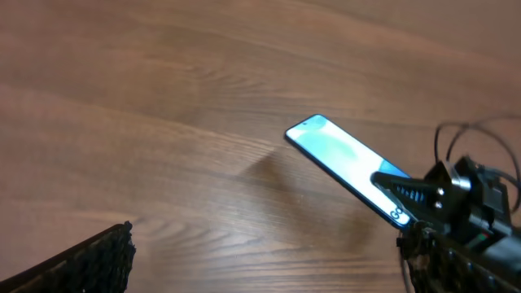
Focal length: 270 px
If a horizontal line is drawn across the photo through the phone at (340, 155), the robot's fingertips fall below it.
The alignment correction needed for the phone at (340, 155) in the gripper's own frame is 9.0cm right and 6.7cm down.
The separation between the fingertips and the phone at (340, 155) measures 22.4cm.
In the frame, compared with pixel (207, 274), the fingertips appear higher.
